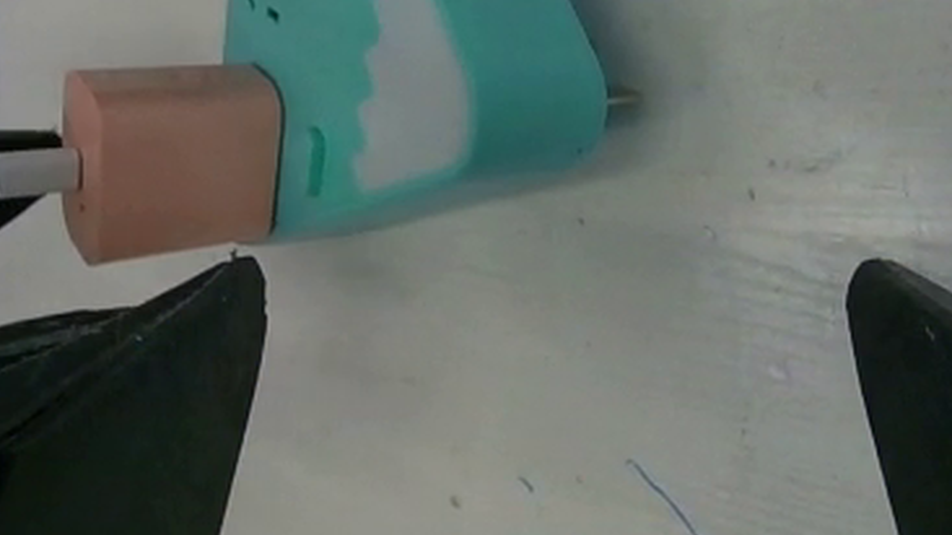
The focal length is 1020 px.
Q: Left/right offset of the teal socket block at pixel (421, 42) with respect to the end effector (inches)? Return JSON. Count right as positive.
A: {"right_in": -1.0}
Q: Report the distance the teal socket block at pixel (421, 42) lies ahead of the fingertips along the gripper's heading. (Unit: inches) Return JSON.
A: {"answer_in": 2.2}
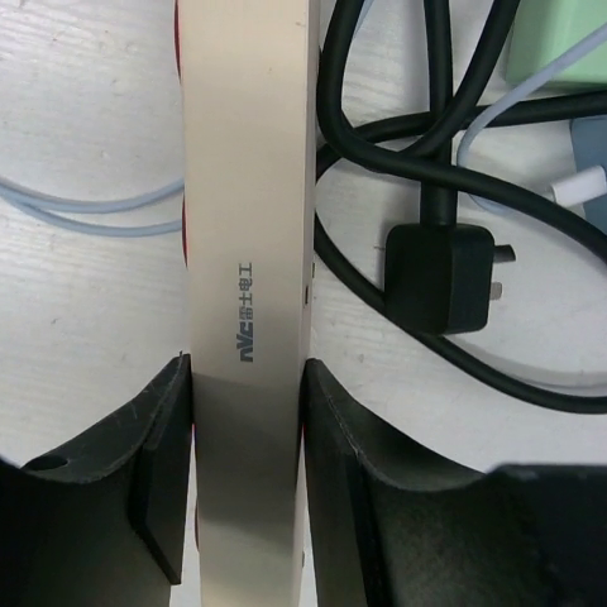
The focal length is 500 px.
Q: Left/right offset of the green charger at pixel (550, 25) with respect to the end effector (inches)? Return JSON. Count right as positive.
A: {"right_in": 3.3}
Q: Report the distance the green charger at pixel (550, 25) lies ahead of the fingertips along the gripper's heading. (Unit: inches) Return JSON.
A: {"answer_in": 2.6}
